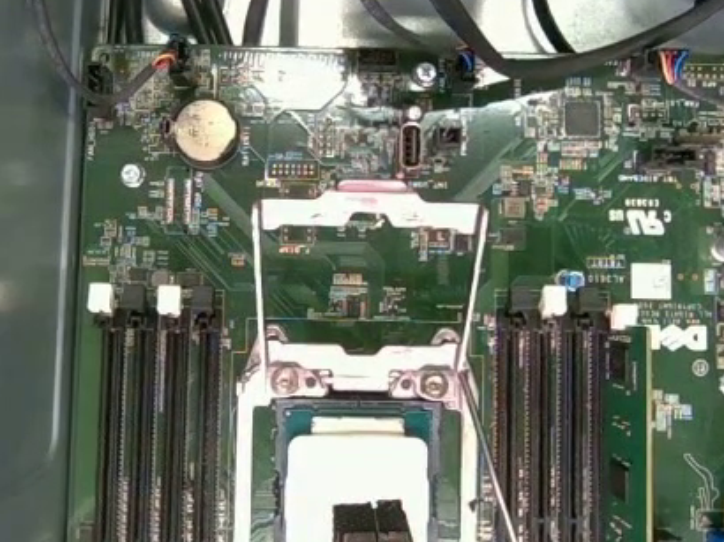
> How much distance separates the camera from the green motherboard @ <689, 223>?
Maybe 9.1 inches.
> How much distance separates the camera from the surface at <147, 41>?
Maybe 9.6 inches.
> How much distance separates the camera from the cpu cover @ <369, 209>?
Maybe 7.1 inches.
> How much distance separates the camera from the surface at <548, 376>?
Maybe 8.8 inches.
> How much distance separates the camera from the surface at <484, 341>?
Maybe 8.9 inches.
